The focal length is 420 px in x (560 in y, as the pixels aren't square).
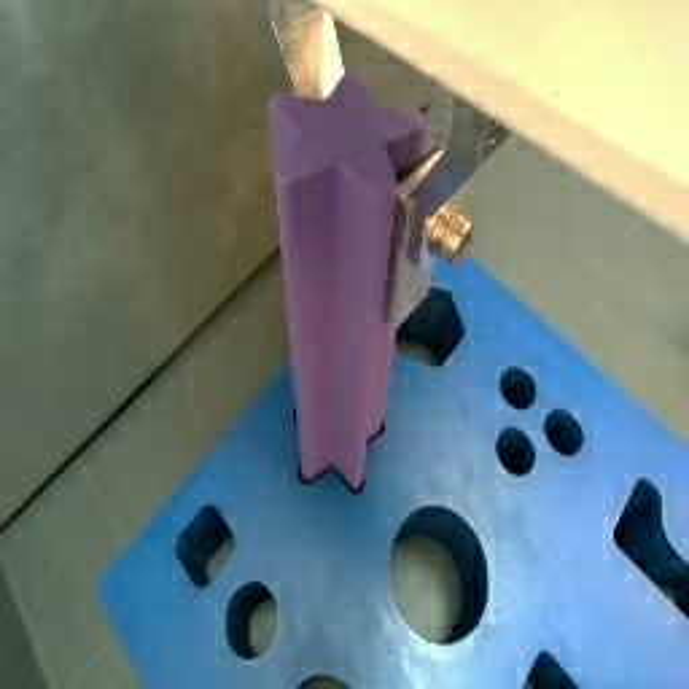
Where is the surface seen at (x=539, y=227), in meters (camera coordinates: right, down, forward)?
(0.157, -0.070, 0.324)

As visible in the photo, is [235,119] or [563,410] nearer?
[563,410]

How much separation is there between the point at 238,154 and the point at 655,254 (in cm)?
31.0

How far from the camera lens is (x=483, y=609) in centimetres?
18.2

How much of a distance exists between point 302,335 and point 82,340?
180mm

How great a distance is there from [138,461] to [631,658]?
26.3 cm

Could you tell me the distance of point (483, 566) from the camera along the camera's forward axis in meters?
0.191

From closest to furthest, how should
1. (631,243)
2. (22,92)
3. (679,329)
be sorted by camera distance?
(22,92) < (679,329) < (631,243)

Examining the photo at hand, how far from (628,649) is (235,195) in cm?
28.4

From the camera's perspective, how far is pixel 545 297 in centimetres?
29.9

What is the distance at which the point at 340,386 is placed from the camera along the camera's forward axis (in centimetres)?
16.0

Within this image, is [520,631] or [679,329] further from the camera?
[679,329]

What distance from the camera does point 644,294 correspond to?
0.976 feet

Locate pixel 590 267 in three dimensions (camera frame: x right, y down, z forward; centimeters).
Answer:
(18.7, -4.4, 30.8)

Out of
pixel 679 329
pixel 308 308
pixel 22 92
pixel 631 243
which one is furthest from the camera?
pixel 631 243

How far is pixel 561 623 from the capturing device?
177 mm

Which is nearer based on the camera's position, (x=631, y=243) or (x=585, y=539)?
(x=585, y=539)

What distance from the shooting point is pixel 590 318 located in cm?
29.2

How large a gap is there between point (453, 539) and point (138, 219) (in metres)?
0.232

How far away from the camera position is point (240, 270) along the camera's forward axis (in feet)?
0.987

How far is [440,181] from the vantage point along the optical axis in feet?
0.352

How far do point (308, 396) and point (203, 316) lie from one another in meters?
0.154

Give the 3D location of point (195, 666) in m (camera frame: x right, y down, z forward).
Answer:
(-0.059, 0.100, 0.175)
